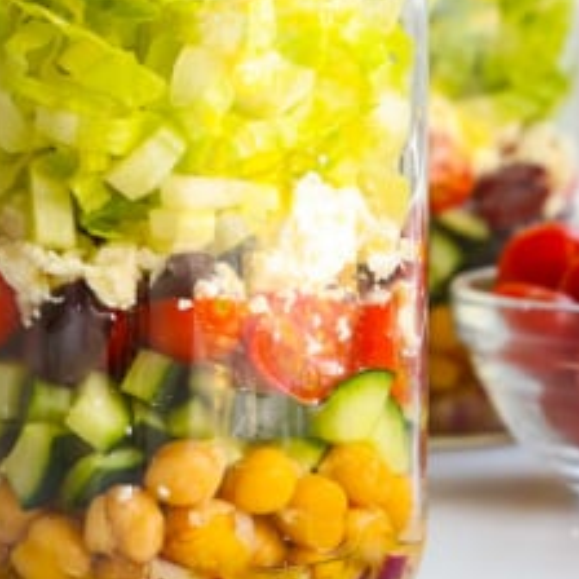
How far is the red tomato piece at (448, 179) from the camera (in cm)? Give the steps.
Edge pixels: (440, 134), (440, 214)
Actual span ≈ 1.9 cm
Apparent span = 214 − 134 = 80 px
Focal length ≈ 4010 px
Distance = focal length × actual span ÷ apparent span = 4010 × 1.9 ÷ 80 = 95.2 cm
